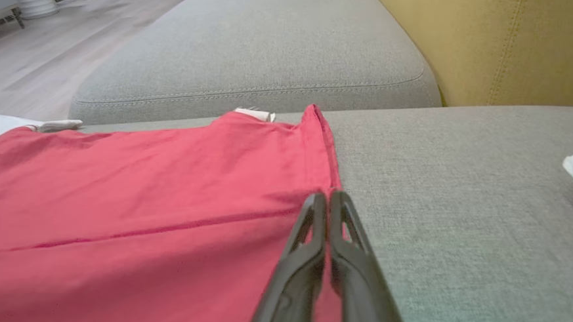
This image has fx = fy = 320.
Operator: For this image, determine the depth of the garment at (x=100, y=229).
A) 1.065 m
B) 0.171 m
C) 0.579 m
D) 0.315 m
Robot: B
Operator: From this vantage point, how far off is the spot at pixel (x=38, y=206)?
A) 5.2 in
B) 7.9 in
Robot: B
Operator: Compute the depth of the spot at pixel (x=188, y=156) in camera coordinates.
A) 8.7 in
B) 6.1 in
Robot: A
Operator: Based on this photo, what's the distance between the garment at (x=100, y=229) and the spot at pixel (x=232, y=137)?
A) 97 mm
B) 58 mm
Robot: A
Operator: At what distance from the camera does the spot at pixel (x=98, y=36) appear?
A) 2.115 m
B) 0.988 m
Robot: A
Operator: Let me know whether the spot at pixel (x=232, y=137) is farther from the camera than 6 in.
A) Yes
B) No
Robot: A
